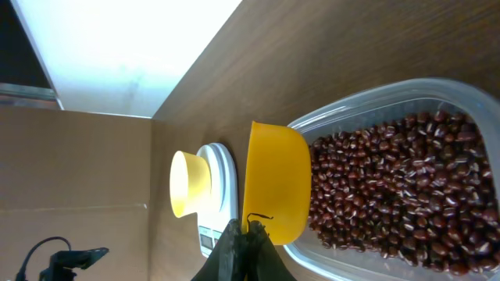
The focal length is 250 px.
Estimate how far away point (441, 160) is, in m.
0.148
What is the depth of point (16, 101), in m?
1.001
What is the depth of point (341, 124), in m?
0.192
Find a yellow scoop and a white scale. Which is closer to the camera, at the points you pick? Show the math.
Yellow scoop: pixel (278, 160), depth ≈ 12.0 cm
White scale: pixel (214, 218), depth ≈ 45.3 cm
Comparison: 12.0 < 45.3
Closer: yellow scoop
